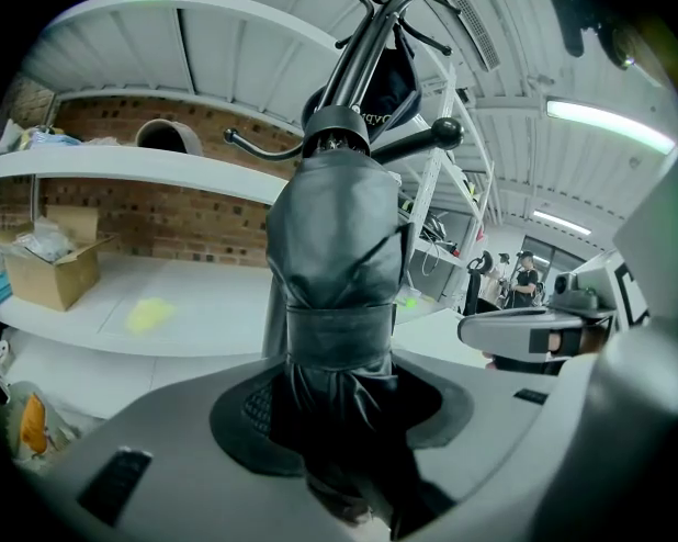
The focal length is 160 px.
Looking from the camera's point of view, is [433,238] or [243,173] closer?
[243,173]

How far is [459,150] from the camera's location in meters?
0.94

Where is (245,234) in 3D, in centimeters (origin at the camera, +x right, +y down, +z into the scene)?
(-54.0, -21.2, 86.8)

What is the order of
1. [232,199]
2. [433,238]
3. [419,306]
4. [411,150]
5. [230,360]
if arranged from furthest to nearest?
[419,306] → [433,238] → [232,199] → [230,360] → [411,150]

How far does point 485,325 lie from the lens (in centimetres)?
11.0

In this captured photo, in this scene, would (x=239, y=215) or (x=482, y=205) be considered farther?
(x=482, y=205)

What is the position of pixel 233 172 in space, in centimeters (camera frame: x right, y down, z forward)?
(-20.0, -18.7, 25.5)

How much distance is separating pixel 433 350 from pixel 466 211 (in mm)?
1331

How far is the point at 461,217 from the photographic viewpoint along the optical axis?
131.9 centimetres

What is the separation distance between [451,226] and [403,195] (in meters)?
0.56

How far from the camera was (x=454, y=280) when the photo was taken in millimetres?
1391

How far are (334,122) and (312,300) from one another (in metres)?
0.11

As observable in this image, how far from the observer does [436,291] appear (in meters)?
1.51

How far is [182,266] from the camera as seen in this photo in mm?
652

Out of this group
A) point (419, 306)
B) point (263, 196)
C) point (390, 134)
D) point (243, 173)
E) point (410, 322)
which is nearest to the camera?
point (243, 173)

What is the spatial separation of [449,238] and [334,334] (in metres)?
1.73

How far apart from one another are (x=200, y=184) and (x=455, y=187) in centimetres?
115.1

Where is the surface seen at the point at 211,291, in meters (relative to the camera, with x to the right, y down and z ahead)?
(-0.522, 0.083, 0.576)

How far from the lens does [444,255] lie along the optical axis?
900 mm

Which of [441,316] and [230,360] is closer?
[230,360]

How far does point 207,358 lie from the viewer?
33.3 cm

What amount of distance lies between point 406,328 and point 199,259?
3.457 feet

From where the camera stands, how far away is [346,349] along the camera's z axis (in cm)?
7.8
